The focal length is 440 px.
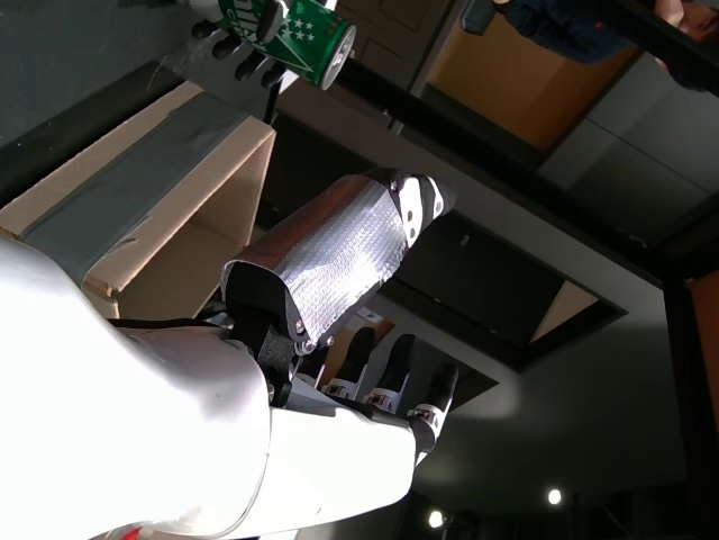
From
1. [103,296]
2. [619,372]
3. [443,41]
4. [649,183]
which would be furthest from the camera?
[619,372]

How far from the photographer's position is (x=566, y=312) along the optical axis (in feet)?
8.590

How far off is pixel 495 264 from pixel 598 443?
144.6cm

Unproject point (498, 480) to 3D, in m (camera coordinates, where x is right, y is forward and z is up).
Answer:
(1.134, 3.676, -1.745)

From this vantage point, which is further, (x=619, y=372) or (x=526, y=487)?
(x=526, y=487)

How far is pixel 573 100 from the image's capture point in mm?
2001

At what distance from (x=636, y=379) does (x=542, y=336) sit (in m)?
0.548

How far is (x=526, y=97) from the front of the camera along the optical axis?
207.2 centimetres

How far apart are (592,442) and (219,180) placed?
331.6 centimetres

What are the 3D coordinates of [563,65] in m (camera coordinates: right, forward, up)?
(0.883, 1.925, 0.913)

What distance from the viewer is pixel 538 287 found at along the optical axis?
270.0 cm

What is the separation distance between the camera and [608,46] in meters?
1.399

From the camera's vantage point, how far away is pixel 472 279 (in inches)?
109.26

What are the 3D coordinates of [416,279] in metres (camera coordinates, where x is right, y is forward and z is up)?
(0.344, 2.869, -0.042)

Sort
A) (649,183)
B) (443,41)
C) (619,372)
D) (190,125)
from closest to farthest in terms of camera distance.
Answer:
(190,125) → (443,41) → (649,183) → (619,372)

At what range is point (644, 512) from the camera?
2.832 meters

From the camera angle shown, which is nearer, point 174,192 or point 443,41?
point 174,192

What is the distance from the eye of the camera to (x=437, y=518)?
13.973ft

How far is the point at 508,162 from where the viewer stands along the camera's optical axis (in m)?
0.738

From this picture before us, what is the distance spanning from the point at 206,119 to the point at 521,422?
3.179 meters

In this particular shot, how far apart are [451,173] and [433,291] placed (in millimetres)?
1052

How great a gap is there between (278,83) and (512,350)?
2.601 m

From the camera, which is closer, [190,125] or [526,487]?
[190,125]
